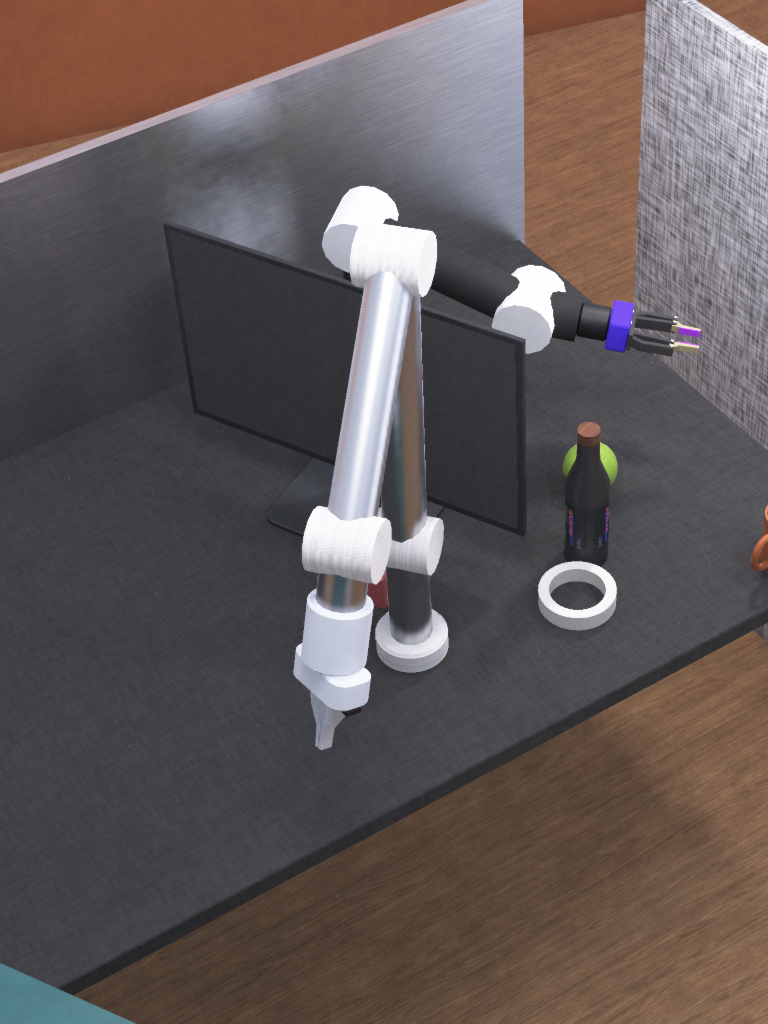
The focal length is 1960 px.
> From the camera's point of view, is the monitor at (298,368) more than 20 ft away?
No
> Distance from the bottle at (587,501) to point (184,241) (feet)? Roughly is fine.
Roughly 2 ft
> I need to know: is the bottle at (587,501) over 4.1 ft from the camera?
Yes
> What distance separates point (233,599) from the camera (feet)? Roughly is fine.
Roughly 9 ft
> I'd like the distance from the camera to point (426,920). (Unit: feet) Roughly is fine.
Roughly 10 ft
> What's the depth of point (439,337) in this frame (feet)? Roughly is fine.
Roughly 8 ft
